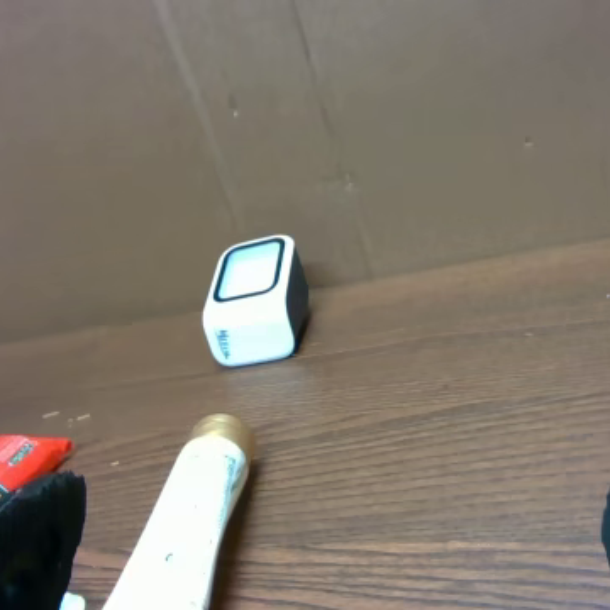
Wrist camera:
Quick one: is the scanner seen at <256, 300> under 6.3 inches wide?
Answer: yes
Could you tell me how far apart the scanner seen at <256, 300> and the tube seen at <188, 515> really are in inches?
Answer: 9.8 inches
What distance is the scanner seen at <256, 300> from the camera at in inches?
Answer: 21.2 inches
